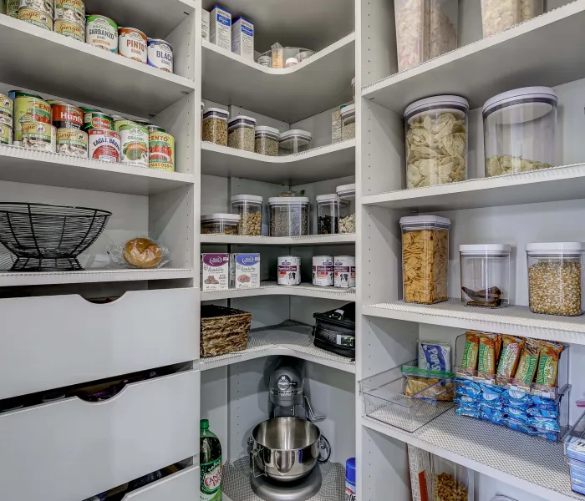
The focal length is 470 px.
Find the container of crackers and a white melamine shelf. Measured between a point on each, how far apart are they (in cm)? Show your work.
Container of crackers: at (424, 258), depth ~ 129.0 cm
White melamine shelf: at (281, 346), depth ~ 156.2 cm
Difference in the image plane ~ 49.5 cm
Depth difference = 156.2 - 129.0 = 27.2 cm
Straight-line distance = sqrt(difference in the image plane**2 + depth difference**2) = sqrt(49.5**2 + 27.2**2) = 56.5 cm
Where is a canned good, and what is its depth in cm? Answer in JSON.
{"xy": [134, 145], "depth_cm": 126.8}
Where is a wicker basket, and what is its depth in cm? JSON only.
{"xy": [223, 330], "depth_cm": 142.3}
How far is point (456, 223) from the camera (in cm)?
142.0
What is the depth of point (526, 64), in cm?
112.0
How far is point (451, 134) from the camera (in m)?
1.240
